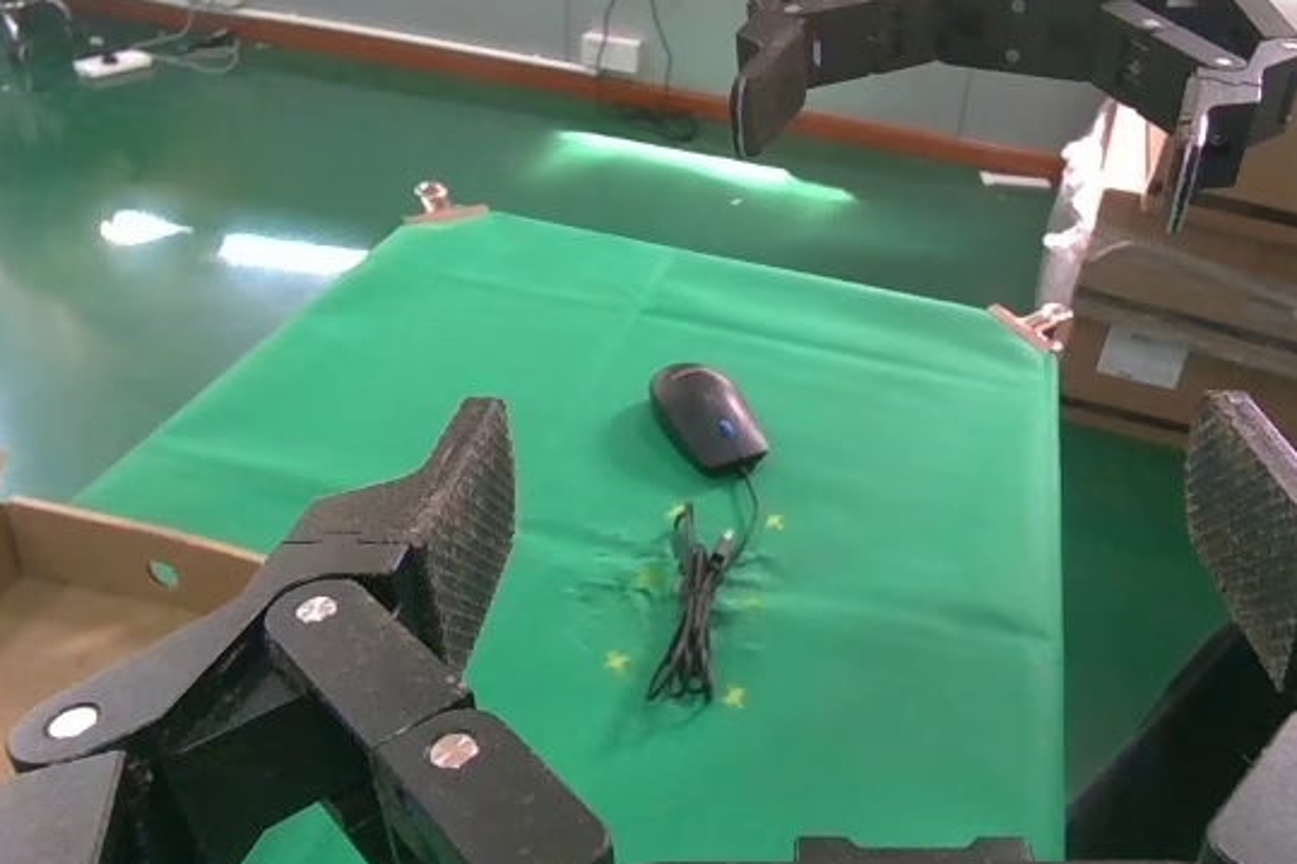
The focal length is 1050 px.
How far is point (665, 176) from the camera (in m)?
2.779
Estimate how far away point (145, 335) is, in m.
2.021
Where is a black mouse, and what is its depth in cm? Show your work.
Pixel: (708, 417)
Edge pixels: (677, 449), (737, 389)
Apparent size = √((737 − 677)² + (449 − 389)²) = 85 px
Actual size ≈ 6.0 cm
Distance = focal length × actual size / apparent size = 1050 × 6.0 / 85 = 74.1 cm
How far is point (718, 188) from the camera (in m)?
2.753
